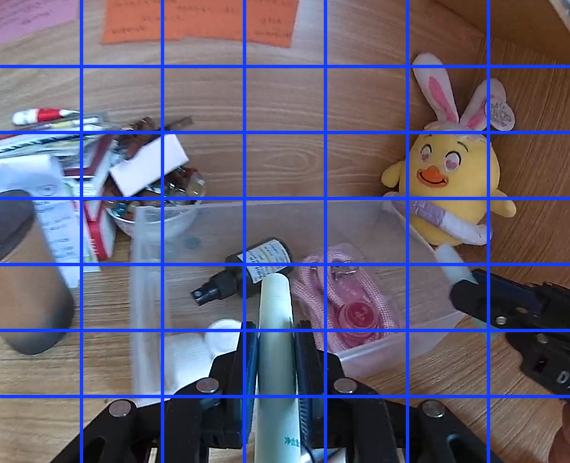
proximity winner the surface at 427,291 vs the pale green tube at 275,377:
The pale green tube at 275,377.
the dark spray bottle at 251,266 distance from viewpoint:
9 inches.
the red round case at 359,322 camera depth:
8 inches.
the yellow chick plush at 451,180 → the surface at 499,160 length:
5 inches.
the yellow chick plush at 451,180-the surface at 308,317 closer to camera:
The surface at 308,317.
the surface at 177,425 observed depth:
2 inches.
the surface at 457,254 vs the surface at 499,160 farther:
The surface at 499,160.
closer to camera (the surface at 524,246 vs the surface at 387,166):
The surface at 524,246.
